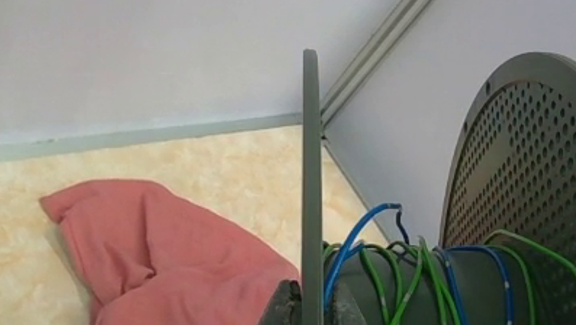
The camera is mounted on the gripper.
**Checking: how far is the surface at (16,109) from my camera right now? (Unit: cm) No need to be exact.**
72 centimetres

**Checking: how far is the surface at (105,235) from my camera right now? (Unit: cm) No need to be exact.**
70 centimetres

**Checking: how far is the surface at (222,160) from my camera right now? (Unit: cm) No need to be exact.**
90 centimetres

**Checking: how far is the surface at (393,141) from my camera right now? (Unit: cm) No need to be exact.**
104 centimetres

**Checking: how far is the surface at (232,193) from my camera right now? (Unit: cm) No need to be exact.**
87 centimetres

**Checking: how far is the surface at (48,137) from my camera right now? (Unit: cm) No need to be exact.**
78 centimetres

